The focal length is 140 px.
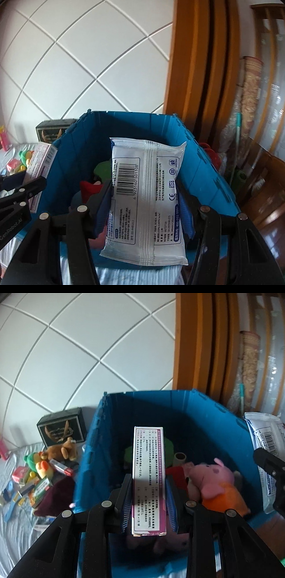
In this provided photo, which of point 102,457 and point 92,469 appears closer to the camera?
point 92,469

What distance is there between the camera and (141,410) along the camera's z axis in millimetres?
588

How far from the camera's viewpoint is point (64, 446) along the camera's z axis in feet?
1.848

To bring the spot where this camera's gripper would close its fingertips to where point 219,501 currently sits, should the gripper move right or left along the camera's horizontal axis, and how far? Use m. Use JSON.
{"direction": "right", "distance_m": 0.145}

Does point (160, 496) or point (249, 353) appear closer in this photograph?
point (160, 496)

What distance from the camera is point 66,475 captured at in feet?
1.639

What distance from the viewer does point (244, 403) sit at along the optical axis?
892 millimetres

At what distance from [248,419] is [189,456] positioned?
0.522 m

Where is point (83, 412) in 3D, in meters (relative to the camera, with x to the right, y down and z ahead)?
(-0.375, -0.145, 0.788)

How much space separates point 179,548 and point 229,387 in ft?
3.420

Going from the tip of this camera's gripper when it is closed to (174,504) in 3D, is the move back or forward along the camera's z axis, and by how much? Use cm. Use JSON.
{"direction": "back", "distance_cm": 5.6}

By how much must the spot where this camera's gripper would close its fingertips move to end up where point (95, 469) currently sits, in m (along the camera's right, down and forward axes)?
(-0.079, 0.009, 0.064)

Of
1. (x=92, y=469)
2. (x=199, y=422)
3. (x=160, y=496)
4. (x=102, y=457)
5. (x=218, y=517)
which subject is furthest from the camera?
(x=199, y=422)

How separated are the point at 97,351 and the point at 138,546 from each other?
0.853m

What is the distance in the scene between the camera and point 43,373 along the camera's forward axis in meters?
0.573

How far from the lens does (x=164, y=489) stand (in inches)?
3.90

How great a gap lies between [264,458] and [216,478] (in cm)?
20.0

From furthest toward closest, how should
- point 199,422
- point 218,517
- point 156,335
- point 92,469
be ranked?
point 156,335
point 199,422
point 92,469
point 218,517

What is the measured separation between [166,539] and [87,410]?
2.609 feet

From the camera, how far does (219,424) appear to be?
404mm

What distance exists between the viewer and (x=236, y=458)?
0.327 meters

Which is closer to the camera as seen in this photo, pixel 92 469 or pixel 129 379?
pixel 92 469

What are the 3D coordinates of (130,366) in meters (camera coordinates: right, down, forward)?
(-0.072, -0.406, 0.729)

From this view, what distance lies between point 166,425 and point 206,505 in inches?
17.94

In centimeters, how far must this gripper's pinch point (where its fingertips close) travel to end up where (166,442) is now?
45.4

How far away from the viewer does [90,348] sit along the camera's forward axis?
0.601m

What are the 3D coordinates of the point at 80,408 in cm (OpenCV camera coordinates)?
(-37.0, -16.2, 73.4)
